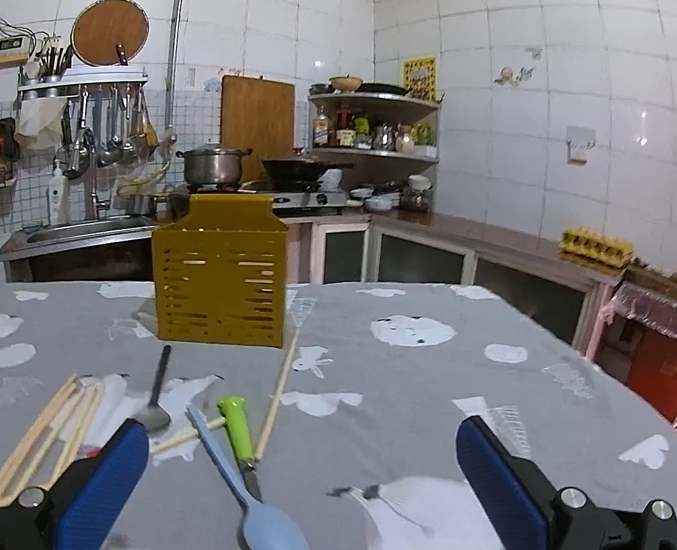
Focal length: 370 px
- the perforated yellow utensil holder at <219, 289> camera distance (metres): 0.39
- point <563, 82> observed depth (metres): 1.39
- point <608, 245> distance to camera (metres): 1.15
- depth to point <256, 172> (metres): 1.85
- point <338, 14> observed depth (metres): 1.98
- point <161, 99> z-depth (metres): 1.47
